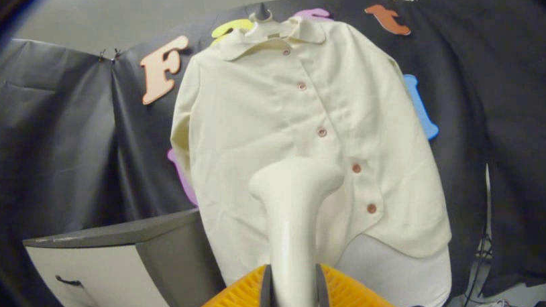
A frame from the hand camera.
If I'm looking through this camera, how far away is the surface at <215, 67>, in inches? No need to be exact.
approximately 16 inches
The surface at <403, 200> is how far from the surface at <284, 277>, in inches? No need to be exact.
approximately 11 inches
Point to a garment steamer, then give the depth in inches. (Use not visible if it's out of view.)
<294, 224>, 6 inches
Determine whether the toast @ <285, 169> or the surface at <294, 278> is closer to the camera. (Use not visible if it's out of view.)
not visible
Find a cream buttoned shirt. Give the pixel, then the depth in inches. (Use not visible if it's out of view.)
<291, 124>, 14 inches
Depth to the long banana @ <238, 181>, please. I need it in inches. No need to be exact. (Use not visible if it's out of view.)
not visible
